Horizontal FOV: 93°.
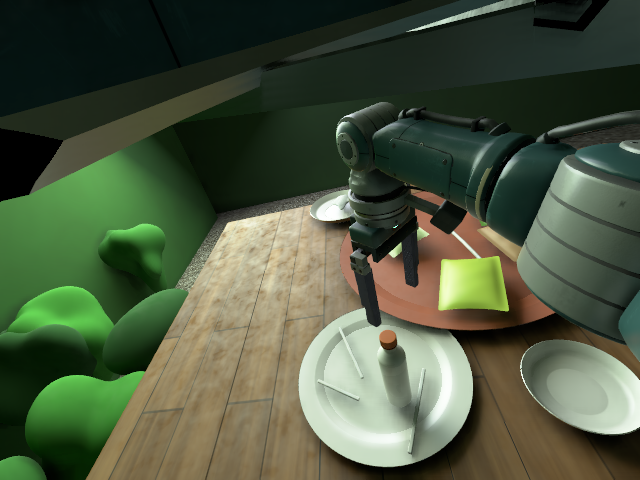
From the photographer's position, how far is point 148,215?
231.8 centimetres

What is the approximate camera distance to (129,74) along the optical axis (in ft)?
0.205

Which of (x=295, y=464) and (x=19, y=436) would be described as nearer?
(x=295, y=464)

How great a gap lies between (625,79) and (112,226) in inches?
166.32

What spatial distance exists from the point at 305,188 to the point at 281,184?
260 mm

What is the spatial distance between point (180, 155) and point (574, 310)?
322.1 cm

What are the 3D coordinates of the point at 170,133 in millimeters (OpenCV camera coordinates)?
(-1371, -977, 2803)

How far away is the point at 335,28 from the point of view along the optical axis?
0.116 feet

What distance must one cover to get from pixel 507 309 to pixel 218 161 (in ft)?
9.991

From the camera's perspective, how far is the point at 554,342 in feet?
1.937

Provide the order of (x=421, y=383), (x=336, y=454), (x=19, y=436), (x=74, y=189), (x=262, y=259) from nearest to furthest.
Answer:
1. (x=336, y=454)
2. (x=421, y=383)
3. (x=262, y=259)
4. (x=19, y=436)
5. (x=74, y=189)

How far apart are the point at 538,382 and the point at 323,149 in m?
2.770

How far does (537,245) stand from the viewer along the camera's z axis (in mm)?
152

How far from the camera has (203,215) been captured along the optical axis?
10.182 feet

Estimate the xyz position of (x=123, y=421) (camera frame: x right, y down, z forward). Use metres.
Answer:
(-0.463, 0.428, 0.721)

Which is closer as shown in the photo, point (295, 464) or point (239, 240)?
point (295, 464)

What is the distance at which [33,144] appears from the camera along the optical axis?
1.6cm

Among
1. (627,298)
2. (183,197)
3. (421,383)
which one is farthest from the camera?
(183,197)

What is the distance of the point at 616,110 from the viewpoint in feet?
9.079

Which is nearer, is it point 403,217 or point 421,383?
point 403,217

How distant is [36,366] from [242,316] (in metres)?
1.063

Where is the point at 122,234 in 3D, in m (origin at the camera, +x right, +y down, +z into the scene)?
(-1.179, -0.033, 1.824)

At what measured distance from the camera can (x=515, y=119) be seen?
9.305ft
